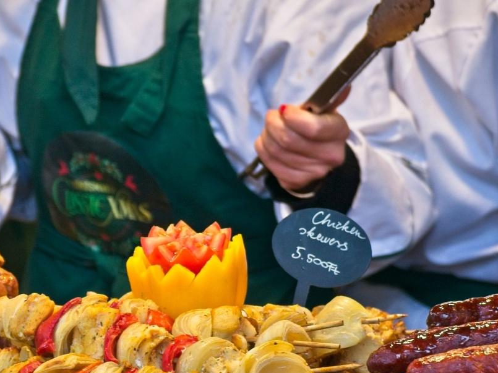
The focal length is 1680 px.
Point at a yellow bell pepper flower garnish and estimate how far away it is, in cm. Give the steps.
Location: (190, 283)
Opposite edges: (132, 284), (247, 276)
Span in pixels = sqrt((247 - 132)^2 + (284 - 276)^2) = 115 px
Actual span ≈ 9.1 cm
Distance from the camera = focal length * actual span / span in pixels = 1680 * 9.1 / 115 = 132.9 cm
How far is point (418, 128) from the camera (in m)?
1.806
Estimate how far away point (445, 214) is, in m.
1.812
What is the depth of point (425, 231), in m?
1.801
